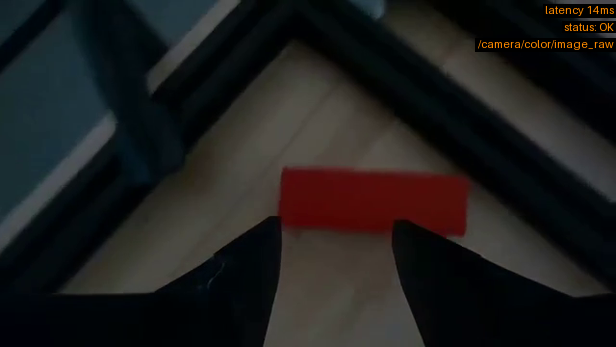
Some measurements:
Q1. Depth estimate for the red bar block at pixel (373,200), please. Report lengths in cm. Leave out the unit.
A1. 12.6

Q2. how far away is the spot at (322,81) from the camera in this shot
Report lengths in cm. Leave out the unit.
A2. 14.6

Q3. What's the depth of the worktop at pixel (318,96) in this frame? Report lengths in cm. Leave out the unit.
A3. 14.6

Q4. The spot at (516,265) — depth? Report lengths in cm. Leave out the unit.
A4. 13.6

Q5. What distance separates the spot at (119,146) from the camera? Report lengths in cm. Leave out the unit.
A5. 11.8

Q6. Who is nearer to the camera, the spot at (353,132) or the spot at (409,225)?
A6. spot at (409,225)

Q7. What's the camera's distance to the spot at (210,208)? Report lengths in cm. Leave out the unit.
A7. 14.1

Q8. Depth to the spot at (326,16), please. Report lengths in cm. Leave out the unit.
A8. 13.4

